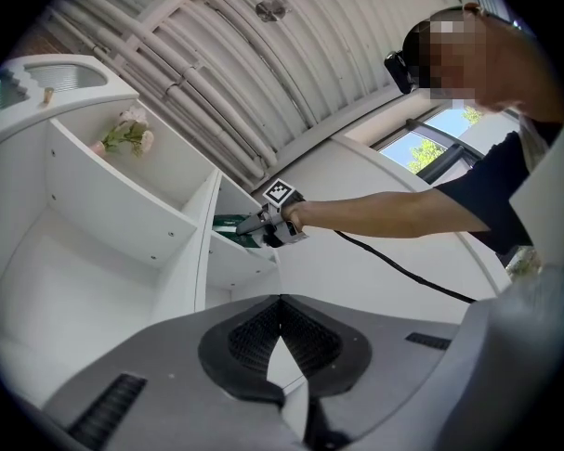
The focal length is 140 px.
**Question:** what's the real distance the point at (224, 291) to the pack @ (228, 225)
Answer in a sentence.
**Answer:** A straight line from the point at (224, 291) to the pack @ (228, 225) would be 30.8 cm long.

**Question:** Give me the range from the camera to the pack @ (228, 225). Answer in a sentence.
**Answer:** The pack @ (228, 225) is at a depth of 37.2 cm.

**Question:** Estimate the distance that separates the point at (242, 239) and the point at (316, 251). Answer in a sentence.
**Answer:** Between the point at (242, 239) and the point at (316, 251), the distance is 56.6 cm.

